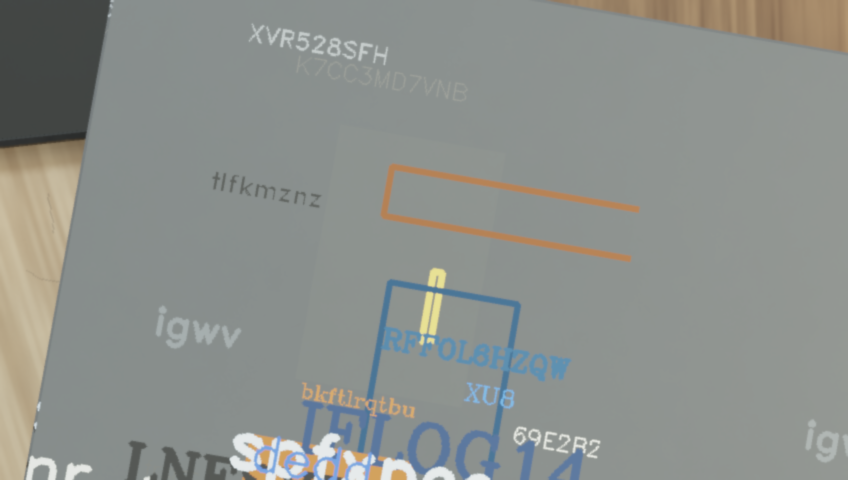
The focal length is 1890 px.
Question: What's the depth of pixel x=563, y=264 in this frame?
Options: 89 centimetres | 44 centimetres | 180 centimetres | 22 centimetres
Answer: 44 centimetres

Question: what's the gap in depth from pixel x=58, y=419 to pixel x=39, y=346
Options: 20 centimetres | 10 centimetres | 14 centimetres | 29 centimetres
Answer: 10 centimetres

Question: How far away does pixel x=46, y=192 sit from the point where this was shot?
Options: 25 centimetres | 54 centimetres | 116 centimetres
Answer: 54 centimetres

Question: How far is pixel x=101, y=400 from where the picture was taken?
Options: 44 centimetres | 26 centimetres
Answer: 44 centimetres

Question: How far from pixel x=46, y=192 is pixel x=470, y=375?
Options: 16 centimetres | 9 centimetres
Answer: 16 centimetres

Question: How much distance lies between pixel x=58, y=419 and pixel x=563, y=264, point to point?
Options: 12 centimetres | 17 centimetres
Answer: 12 centimetres

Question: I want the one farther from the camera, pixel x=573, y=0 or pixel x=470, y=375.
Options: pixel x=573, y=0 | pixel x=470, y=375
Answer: pixel x=573, y=0

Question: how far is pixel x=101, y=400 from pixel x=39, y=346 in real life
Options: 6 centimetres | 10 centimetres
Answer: 10 centimetres

